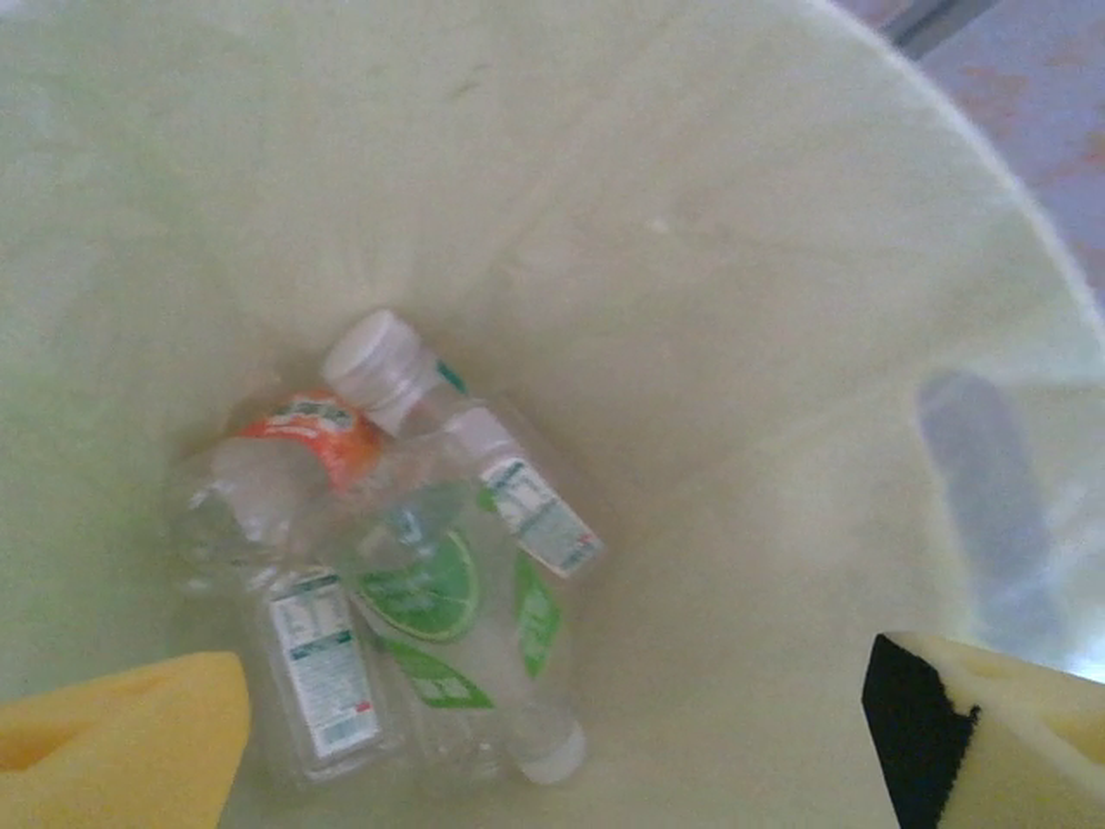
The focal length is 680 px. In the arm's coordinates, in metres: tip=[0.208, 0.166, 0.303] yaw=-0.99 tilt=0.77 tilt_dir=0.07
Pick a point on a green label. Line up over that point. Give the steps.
Green label: pixel (536, 605)
Spot straight below the gripper: (352, 599)
Error right in the image: about 0.074 m
Error up in the image: about -0.004 m
Image right, in the arm's axes = (cos(yaw), sin(yaw)) = (cos(-0.99), sin(-0.99)) = (0.549, -0.836)
Image up, in the arm's axes = (-sin(yaw), cos(yaw)) = (0.836, 0.549)
Move = error right * image right + error up * image up = 0.074 * (0.549, -0.836) + (-0.004) * (0.836, 0.549) = (0.037, -0.064) m
Goal = tip + move = (0.208, 0.166) + (0.037, -0.064) = (0.245, 0.102) m
Length of the move = sqrt(0.037^2 + (-0.064)^2) = 0.074 m
Lined up before moving (within 0.02 m)? 0.074 >= 0.02, so no
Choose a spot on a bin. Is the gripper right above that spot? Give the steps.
Bin: pixel (703, 225)
Spot straight below the gripper: (352, 599)
Error right in the image: about 0.082 m
Error up in the image: about 0.114 m
Image right, in the arm's axes = (cos(yaw), sin(yaw)) = (cos(-0.99), sin(-0.99)) = (0.549, -0.836)
Image up, in the arm's axes = (-sin(yaw), cos(yaw)) = (0.836, 0.549)
Move = error right * image right + error up * image up = 0.082 * (0.549, -0.836) + 0.114 * (0.836, 0.549) = (0.140, -0.006) m
Goal = tip + move = (0.208, 0.166) + (0.140, -0.006) = (0.348, 0.160) m
Length of the move = sqrt(0.140^2 + (-0.006)^2) = 0.140 m
Lined up (within 0.02 m)? 0.140 >= 0.02, so no
